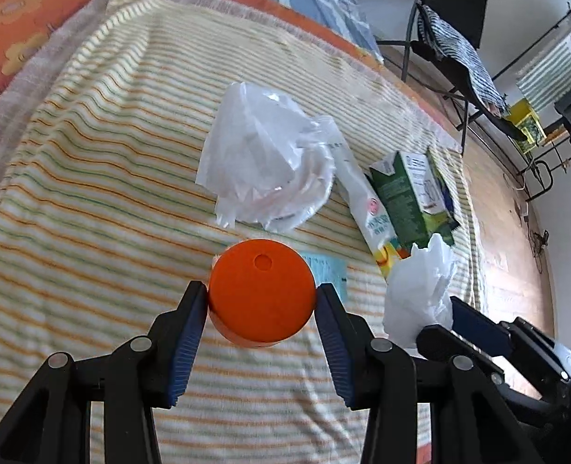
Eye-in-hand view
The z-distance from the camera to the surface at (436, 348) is 4.7 inches.
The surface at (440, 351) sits 4.6 inches from the camera.
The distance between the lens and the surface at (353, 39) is 19.3 inches.
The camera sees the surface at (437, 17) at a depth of 34.9 inches.
